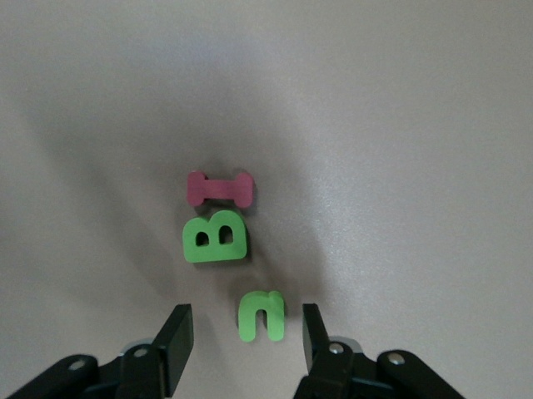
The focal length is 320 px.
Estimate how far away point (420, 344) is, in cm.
17.3
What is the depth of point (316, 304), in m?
0.155
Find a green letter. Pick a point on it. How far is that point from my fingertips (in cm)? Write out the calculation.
Where the fingertips would meet: at (246, 317), depth ≈ 16.4 cm
Green letter: at (211, 249), depth ≈ 15.8 cm
Ahead = object depth − fingertip depth = 15.8 − 16.4 = -0.6 cm
Right of the fingertips ≈ -1.7 cm
Down from the fingertips ≈ -3.6 cm
Total distance = √(ahead² + right² + down²) = √((-0.6)² + (-1.7)² + (-3.6)²) = 4.0 cm
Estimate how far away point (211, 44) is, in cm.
15.7
